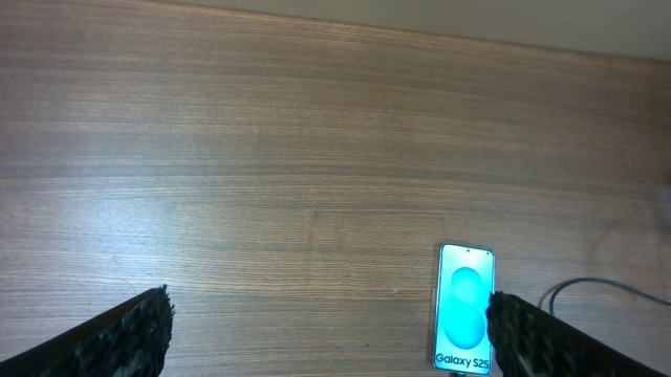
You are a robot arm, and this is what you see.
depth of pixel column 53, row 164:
0.400 metres
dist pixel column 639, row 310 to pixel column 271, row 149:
0.529 metres
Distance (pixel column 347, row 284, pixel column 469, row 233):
0.174 metres
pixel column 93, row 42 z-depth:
0.447 metres
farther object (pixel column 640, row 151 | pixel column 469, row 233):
Pixel column 640, row 151
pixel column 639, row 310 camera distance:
0.445 metres
